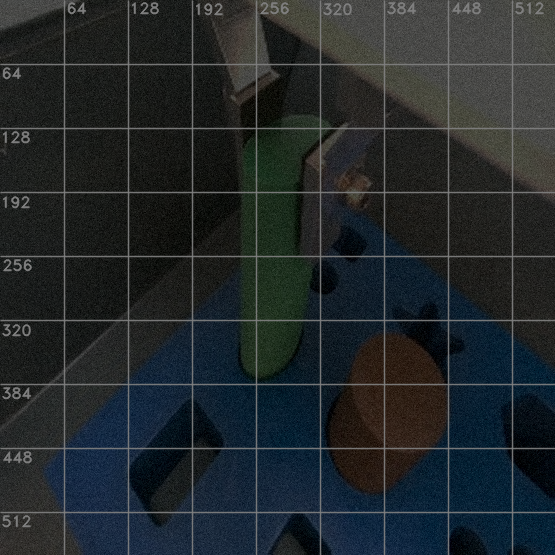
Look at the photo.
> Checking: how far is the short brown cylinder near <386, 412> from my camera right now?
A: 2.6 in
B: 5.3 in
B
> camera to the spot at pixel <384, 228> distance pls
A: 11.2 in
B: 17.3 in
A
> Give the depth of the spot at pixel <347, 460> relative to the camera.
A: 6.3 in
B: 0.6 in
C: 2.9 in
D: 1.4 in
A
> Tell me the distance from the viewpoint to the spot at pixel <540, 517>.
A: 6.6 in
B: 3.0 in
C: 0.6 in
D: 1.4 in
A
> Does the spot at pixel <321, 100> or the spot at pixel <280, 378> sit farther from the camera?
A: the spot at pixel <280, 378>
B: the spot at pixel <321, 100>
B
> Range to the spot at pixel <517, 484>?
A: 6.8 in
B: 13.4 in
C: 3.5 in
A
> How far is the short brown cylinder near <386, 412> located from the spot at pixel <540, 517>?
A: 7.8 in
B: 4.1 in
B
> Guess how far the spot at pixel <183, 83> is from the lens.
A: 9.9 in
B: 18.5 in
A
